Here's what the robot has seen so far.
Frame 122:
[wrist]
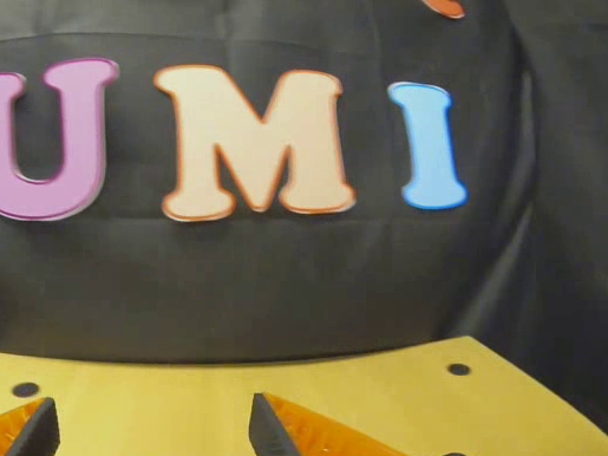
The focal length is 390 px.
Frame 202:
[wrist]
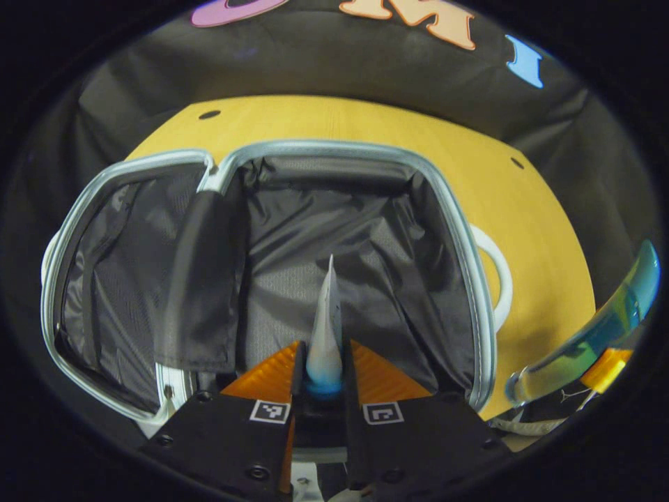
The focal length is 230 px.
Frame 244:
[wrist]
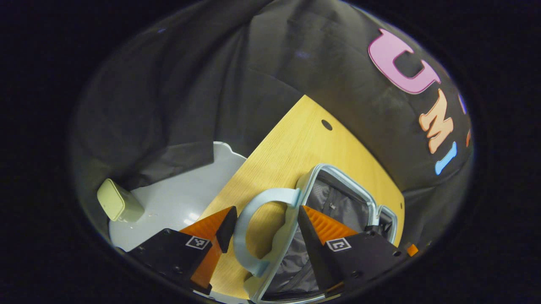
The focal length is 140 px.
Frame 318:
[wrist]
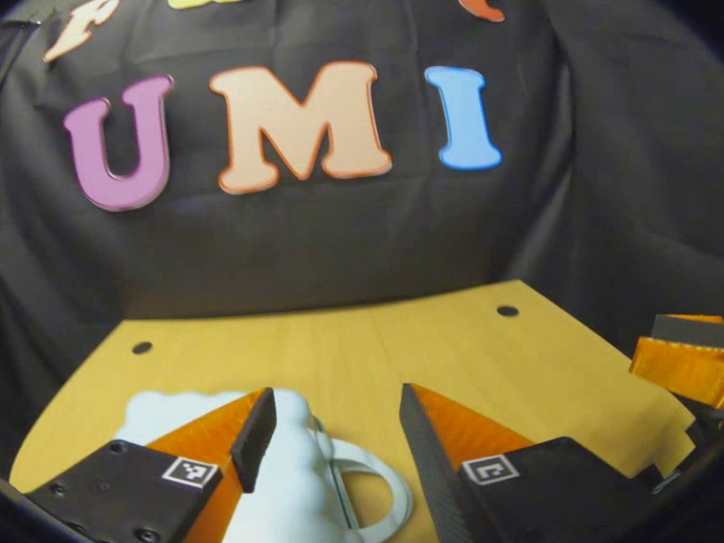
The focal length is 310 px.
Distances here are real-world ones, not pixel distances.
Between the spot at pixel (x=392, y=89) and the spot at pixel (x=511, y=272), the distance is 59 cm.
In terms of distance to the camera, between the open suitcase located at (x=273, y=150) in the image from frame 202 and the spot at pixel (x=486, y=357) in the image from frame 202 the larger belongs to the open suitcase located at (x=273, y=150) in the image from frame 202.
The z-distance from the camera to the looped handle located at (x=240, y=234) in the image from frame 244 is 12 cm.
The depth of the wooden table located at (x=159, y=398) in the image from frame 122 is 52 cm.
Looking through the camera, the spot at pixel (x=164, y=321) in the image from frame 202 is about 11 cm away.
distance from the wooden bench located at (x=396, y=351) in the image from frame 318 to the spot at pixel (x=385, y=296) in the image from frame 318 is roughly 20 cm
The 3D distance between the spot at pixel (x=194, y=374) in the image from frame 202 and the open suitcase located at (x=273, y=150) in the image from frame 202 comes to 24 cm.
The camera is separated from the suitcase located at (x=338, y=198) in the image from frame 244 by 23 cm.
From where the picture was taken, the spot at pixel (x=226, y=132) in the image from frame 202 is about 34 cm away.
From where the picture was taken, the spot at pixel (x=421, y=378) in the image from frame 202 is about 16 cm away.
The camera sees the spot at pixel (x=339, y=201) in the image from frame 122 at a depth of 68 cm.
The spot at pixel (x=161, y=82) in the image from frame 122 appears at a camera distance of 56 cm.
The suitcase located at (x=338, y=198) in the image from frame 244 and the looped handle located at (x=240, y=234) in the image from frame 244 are 20 cm apart.
